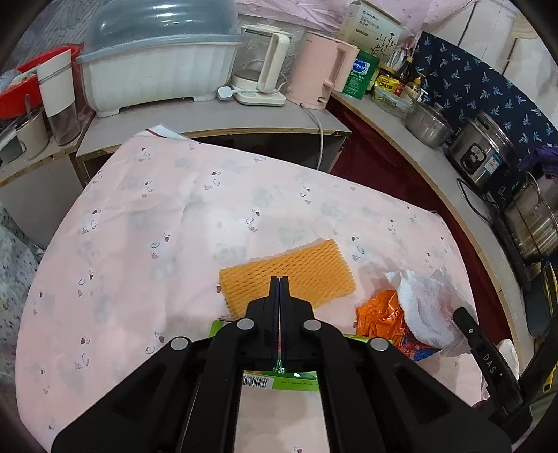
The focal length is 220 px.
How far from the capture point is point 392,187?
57.1cm

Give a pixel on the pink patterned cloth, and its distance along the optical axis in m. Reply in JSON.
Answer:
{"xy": [174, 227], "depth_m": 0.217}

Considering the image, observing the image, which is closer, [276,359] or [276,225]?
[276,359]

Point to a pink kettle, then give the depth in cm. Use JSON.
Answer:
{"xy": [323, 75], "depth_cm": 49.3}

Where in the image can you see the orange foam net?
(314, 271)

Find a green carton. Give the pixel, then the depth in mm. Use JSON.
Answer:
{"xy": [296, 382], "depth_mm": 143}

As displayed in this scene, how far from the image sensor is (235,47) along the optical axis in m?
0.359

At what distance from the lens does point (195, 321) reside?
0.548ft

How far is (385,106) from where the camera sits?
2.139 ft

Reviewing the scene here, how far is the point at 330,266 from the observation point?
21.7 cm

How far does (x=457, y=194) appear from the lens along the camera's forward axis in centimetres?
42.9

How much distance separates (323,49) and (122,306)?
0.681 meters

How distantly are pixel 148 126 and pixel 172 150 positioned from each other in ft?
0.482

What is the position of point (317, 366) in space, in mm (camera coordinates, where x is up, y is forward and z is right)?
(-51, 65, 14)

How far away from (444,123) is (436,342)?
0.714 metres

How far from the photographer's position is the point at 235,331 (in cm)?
7.3

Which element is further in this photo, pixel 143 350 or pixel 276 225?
pixel 276 225

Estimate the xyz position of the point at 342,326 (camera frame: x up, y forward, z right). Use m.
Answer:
(-0.103, 0.197, 0.065)

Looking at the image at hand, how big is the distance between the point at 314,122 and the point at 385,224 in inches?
14.24

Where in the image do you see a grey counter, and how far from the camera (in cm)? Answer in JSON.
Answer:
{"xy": [209, 122], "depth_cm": 39.8}

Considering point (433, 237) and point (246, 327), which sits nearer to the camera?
point (246, 327)

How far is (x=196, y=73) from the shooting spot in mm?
365
